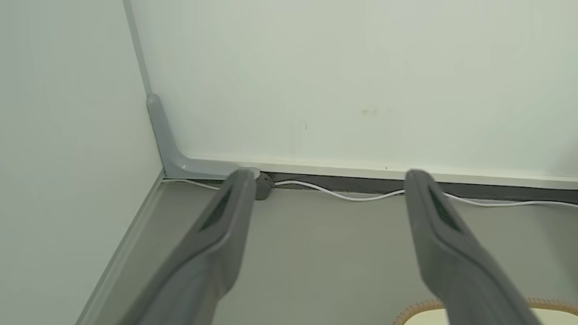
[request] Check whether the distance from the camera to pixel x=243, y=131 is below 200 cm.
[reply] yes
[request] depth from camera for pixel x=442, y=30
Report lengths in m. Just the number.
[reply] 0.580
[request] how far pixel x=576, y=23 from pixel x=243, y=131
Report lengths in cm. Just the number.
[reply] 58.4
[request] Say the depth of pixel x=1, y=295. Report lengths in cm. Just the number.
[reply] 37.1
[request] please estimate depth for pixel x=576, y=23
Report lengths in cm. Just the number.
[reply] 55.0
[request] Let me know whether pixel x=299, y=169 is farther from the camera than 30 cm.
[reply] yes
